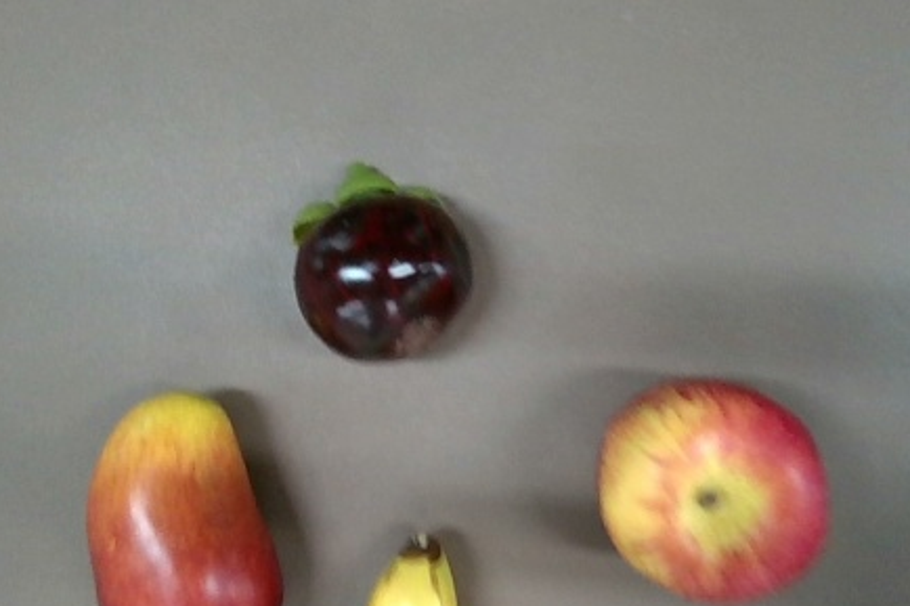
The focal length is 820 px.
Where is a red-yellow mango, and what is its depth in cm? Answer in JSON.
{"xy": [181, 550], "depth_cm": 28.1}
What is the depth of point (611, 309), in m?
0.301
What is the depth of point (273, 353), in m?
0.320
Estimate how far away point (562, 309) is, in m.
0.304
